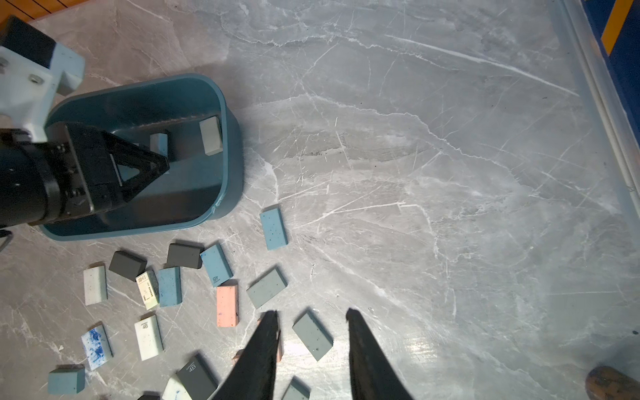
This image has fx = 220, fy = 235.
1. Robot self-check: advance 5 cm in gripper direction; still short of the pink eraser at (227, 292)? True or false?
True.
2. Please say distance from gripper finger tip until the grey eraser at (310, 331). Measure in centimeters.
19.0
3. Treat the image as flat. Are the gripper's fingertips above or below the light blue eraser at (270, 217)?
Below.
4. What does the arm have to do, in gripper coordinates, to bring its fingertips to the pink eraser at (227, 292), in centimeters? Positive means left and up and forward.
(10.7, -13.6, 13.5)
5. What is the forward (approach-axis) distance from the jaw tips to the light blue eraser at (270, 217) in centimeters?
17.8
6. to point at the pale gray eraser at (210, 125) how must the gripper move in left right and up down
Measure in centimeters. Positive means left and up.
(14.2, 3.0)
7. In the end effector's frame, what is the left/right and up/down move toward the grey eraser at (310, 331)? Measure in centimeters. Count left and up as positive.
(0.5, -15.9)
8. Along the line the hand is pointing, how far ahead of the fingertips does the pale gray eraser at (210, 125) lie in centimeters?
24.8
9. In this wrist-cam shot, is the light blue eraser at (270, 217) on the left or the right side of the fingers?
left
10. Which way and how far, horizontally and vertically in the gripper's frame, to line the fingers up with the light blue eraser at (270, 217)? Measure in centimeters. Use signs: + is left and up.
(5.6, -6.1)
